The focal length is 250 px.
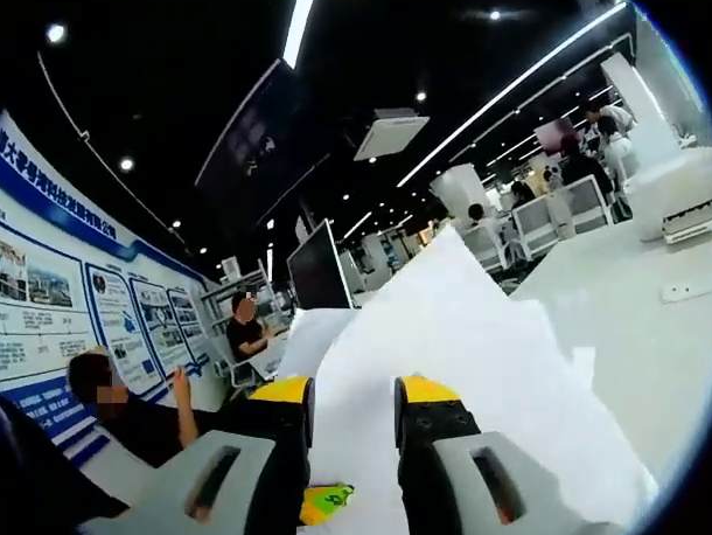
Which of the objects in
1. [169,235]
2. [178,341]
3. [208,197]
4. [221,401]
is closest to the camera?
[208,197]

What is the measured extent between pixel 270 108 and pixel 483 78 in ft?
12.617

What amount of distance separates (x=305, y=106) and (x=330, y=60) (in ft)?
6.645

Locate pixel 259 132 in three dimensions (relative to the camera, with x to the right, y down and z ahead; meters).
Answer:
(-0.267, -0.376, 0.572)

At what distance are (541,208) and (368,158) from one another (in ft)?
8.191

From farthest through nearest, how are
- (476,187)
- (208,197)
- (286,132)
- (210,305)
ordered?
(476,187) → (210,305) → (208,197) → (286,132)

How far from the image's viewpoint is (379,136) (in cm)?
290.2

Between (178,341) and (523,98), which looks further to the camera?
(523,98)

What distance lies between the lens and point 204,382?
8.412ft

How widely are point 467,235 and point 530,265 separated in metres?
0.847

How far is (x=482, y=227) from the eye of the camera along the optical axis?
7.986ft

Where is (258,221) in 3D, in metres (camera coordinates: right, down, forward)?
(-0.303, -0.144, 0.714)

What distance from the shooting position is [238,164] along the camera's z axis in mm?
648

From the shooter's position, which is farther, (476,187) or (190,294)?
(476,187)

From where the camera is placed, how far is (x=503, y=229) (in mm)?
2495

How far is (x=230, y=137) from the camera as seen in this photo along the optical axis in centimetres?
61.6

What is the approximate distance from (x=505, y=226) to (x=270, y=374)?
2.881m

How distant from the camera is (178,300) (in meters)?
2.941

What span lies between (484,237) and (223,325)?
16.284ft

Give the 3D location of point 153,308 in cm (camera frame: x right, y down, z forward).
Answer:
(-227.1, 46.7, 204.0)

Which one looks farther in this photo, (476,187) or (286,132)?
(476,187)

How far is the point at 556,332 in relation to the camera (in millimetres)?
313

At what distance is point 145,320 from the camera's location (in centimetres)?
174.6
